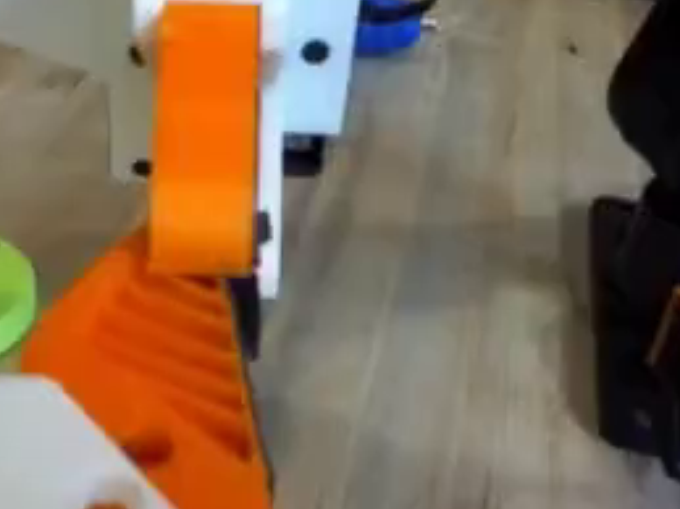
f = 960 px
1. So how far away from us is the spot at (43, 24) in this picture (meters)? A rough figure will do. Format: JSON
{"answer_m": 0.29}
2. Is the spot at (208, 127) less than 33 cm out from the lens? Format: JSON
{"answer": true}
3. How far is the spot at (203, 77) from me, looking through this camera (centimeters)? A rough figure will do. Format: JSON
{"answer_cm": 16}
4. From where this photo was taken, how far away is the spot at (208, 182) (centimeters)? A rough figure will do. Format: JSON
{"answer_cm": 15}
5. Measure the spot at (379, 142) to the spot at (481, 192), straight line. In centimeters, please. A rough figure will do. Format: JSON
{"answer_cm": 8}
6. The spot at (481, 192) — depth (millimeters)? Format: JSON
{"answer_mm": 580}
